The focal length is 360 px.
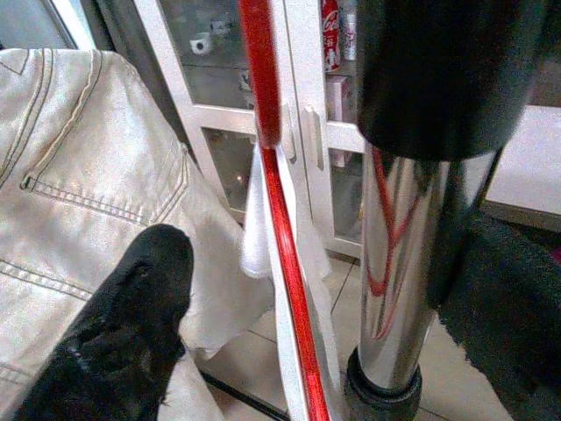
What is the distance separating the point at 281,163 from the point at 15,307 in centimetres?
28.4

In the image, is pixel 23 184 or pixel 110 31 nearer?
pixel 23 184

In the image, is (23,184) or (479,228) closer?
(479,228)

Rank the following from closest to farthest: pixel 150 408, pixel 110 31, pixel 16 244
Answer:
pixel 150 408, pixel 16 244, pixel 110 31

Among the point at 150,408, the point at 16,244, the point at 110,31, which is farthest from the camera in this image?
the point at 110,31

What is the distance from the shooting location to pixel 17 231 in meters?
0.28

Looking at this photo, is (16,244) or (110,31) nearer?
(16,244)

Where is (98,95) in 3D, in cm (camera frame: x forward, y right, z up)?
(32.5, -17.2, 10.4)

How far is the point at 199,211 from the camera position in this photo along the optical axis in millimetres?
391

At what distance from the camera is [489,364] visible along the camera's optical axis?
7.1cm

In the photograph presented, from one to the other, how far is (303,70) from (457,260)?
0.63 m

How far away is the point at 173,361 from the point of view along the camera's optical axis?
74 millimetres

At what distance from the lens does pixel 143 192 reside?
344mm

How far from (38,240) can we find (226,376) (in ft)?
2.25

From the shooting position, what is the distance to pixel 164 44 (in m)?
0.77

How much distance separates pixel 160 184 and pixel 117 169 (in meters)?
0.04

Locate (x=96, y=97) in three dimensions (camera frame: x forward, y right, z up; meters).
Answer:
(0.324, -0.173, 0.101)

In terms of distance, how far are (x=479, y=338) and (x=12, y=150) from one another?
328mm

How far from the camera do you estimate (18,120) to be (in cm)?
27.3

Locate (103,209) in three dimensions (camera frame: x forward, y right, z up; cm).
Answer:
(32.2, -16.5, -0.3)

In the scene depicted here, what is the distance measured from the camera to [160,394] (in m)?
0.07

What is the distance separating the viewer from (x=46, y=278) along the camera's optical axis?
0.947ft
